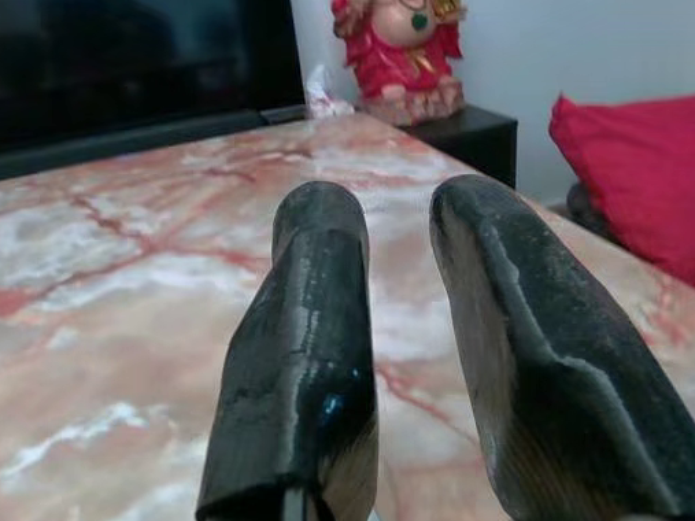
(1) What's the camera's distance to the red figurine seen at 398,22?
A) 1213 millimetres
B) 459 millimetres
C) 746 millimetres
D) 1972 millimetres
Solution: A
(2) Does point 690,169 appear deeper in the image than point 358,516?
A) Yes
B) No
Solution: A
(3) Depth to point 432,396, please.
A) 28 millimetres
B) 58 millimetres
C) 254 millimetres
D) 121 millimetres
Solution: C
